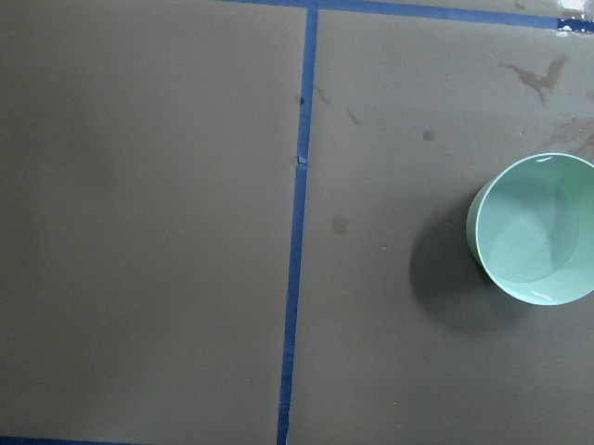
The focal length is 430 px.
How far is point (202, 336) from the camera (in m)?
0.37
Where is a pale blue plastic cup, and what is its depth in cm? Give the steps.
Location: (531, 217)
Edges: (529, 157), (529, 302)
Span in the image = 302 - 157 = 145 px
Physical span ~ 11.6 cm
Distance from the camera = focal length * physical span / span in the image = 430 * 11.6 / 145 = 34.4 cm
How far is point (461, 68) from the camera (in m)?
0.37
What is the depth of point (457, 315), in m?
0.38
